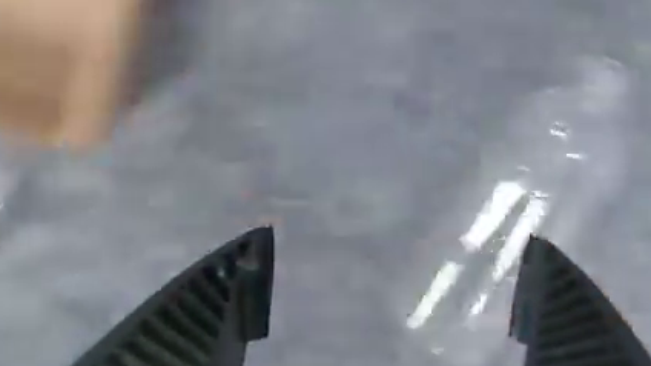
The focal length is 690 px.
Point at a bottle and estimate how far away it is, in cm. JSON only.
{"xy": [545, 180], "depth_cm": 25.5}
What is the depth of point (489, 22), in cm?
24.2
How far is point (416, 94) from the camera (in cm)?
24.3
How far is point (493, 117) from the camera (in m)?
0.25
